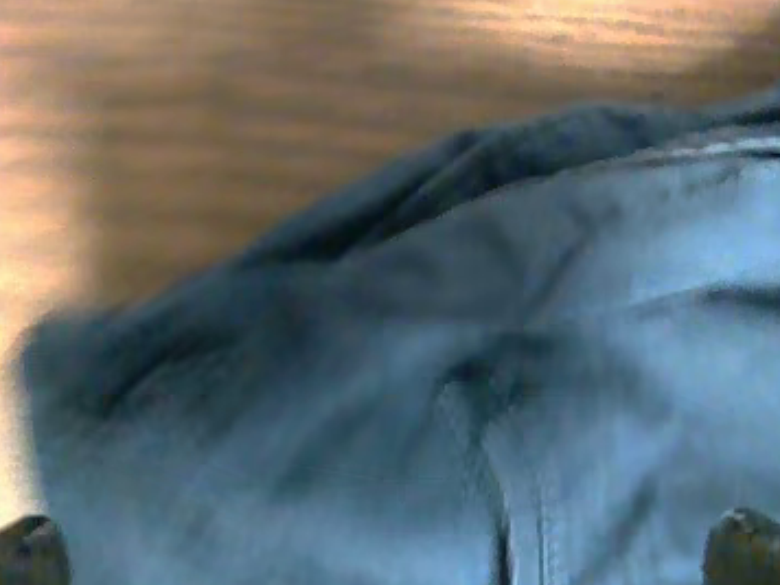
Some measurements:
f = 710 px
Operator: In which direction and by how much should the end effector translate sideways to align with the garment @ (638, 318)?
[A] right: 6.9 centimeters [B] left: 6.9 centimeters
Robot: A
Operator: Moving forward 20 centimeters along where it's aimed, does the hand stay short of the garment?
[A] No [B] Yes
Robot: A
